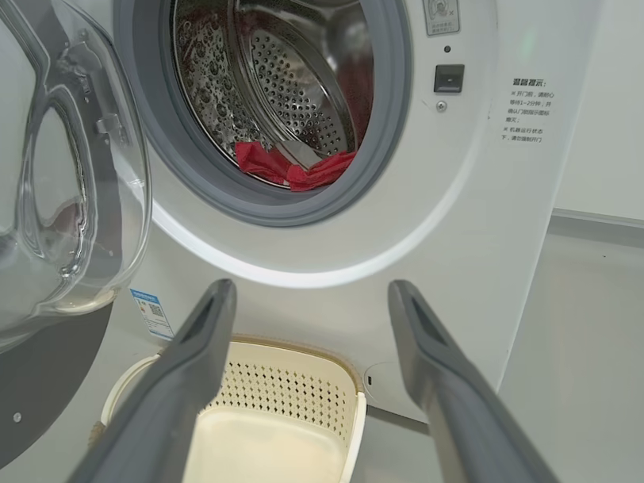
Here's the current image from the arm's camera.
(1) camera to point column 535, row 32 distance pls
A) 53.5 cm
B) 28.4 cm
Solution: B) 28.4 cm
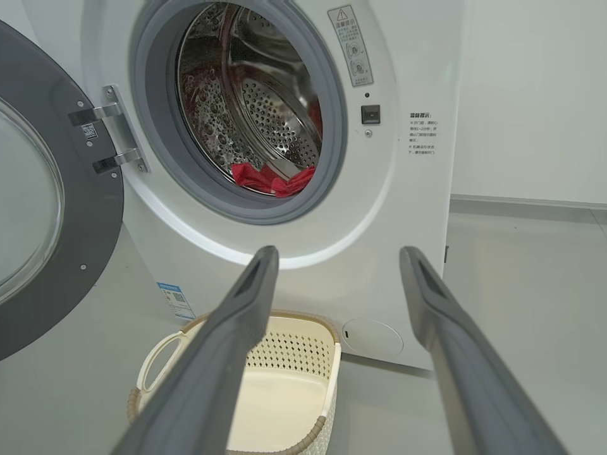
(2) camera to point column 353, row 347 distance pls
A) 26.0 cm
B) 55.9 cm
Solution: B) 55.9 cm
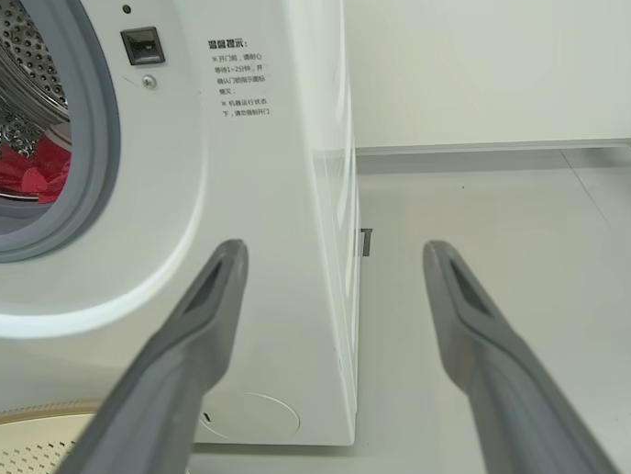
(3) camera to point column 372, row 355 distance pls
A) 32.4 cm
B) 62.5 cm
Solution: B) 62.5 cm
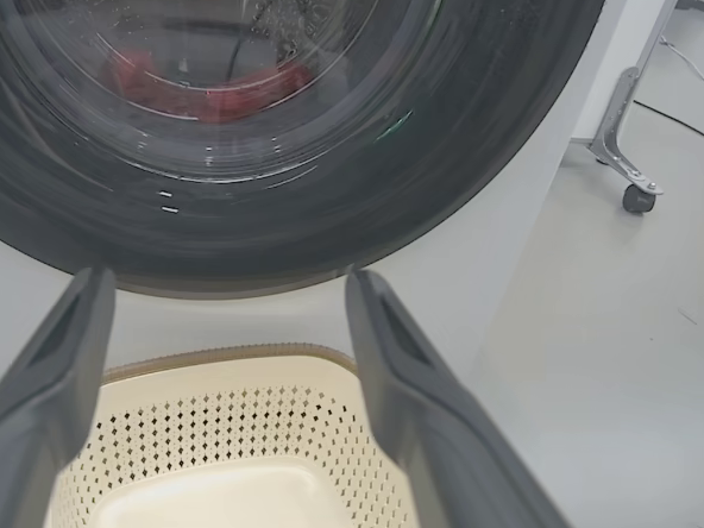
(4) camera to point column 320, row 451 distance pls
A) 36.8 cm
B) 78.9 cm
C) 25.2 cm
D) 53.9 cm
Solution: D) 53.9 cm
